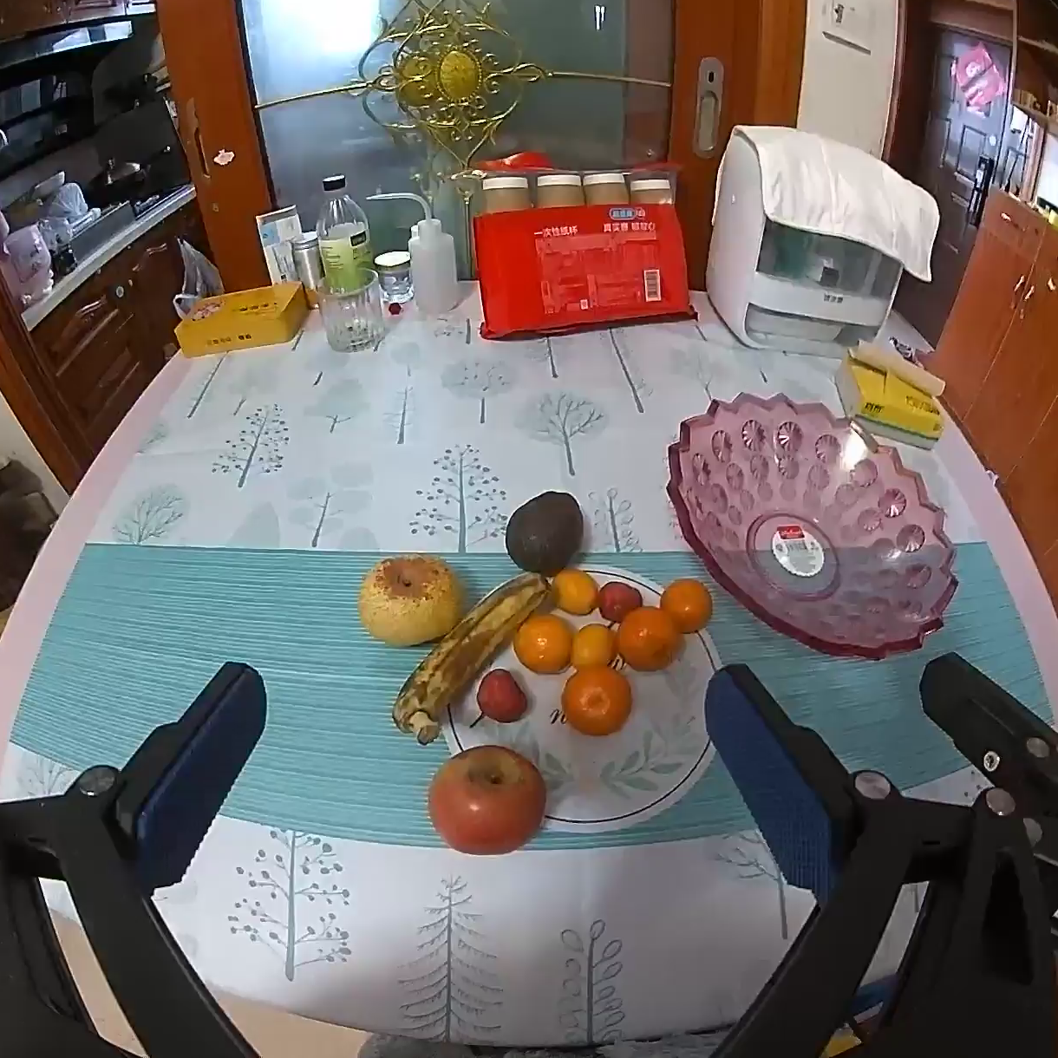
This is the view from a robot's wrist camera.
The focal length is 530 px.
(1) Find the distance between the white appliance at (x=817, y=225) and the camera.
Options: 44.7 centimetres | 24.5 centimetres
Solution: 44.7 centimetres
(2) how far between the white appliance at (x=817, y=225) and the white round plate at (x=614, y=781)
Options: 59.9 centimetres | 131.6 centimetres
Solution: 59.9 centimetres
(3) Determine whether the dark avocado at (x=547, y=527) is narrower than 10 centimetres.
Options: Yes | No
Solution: Yes
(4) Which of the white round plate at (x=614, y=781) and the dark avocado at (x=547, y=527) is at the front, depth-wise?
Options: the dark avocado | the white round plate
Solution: the white round plate
